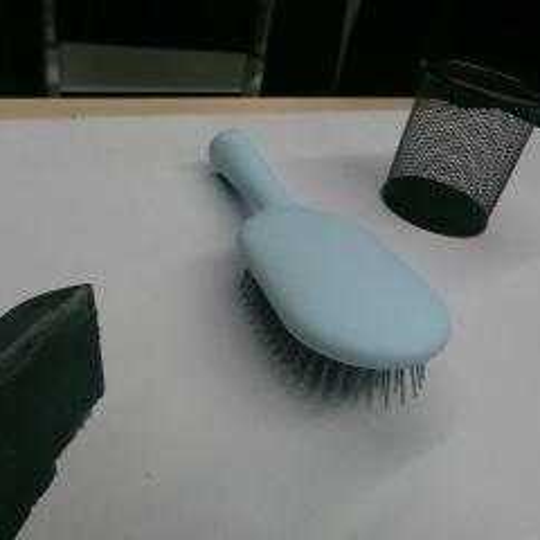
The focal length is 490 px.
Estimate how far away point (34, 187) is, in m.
0.280
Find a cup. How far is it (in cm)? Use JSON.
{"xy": [478, 109], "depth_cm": 29.5}
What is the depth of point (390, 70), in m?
1.617
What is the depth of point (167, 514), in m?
0.151
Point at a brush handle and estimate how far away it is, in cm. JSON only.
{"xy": [237, 160], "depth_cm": 30.9}
